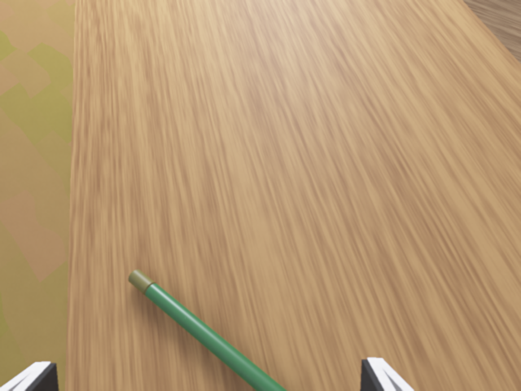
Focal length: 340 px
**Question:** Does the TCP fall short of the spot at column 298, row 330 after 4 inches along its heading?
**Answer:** no

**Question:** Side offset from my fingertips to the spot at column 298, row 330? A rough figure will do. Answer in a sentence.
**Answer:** The left/right displacement of the spot at column 298, row 330 relative to the tool tip is 1 inch right.

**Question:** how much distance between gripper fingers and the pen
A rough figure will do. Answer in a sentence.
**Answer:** The straight-line distance between the gripper tips and the pen is 2 inches.

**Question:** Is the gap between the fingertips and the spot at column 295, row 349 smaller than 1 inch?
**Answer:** no

